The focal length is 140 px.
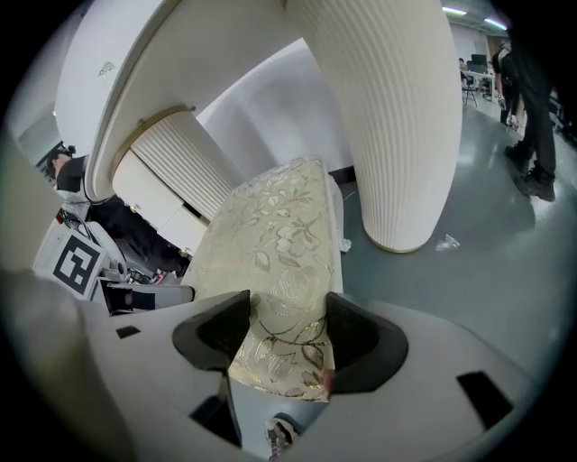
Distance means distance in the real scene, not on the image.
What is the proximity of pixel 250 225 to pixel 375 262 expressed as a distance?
462mm

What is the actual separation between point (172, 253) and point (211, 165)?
1001 millimetres

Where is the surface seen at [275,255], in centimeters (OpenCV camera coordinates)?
(-1.2, 2.4, 11.3)

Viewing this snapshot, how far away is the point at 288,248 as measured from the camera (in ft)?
0.367

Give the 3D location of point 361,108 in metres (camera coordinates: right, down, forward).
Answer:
(0.136, -0.224, 0.189)

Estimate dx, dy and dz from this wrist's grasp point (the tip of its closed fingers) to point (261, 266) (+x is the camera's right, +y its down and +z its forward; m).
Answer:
(-0.018, -0.020, 0.007)

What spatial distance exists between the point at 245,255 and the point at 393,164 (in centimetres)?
32.1

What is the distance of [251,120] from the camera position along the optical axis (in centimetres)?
56.6

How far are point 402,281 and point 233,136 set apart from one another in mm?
993

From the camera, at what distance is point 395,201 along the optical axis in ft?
0.953

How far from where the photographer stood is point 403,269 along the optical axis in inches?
14.27

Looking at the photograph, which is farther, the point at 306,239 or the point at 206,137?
the point at 206,137

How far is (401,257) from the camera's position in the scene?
1.262ft

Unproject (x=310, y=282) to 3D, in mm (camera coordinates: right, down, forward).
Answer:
(15, 40, 93)

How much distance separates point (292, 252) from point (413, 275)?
0.473 metres

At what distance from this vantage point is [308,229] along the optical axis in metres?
0.114

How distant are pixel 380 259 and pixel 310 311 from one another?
459 millimetres

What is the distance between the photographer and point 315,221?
11.6 cm

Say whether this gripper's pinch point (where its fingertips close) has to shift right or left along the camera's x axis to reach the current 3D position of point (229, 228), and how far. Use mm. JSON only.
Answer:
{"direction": "left", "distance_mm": 65}

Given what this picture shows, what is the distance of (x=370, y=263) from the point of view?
0.434 m

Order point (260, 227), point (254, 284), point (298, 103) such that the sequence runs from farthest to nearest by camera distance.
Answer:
point (298, 103) > point (260, 227) > point (254, 284)

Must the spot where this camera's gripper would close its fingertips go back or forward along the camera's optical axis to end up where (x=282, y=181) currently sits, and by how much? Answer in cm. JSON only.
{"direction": "forward", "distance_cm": 4.8}

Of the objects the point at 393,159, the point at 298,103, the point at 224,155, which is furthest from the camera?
the point at 298,103

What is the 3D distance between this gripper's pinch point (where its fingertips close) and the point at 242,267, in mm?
43

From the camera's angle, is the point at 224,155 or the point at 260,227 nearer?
the point at 260,227

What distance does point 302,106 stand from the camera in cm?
49.6

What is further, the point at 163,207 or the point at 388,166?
the point at 163,207
